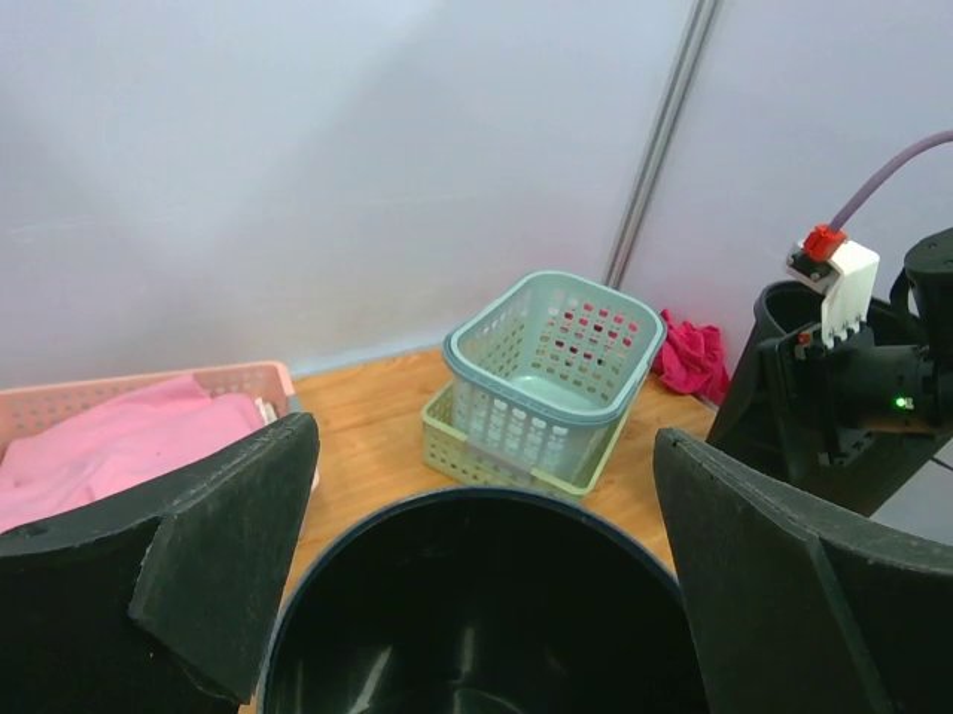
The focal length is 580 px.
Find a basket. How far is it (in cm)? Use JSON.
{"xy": [551, 365], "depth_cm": 85.9}
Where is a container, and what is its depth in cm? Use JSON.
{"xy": [468, 601], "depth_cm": 39.3}
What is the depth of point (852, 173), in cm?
75.5
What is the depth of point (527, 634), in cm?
39.1
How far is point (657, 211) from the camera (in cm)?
101.3
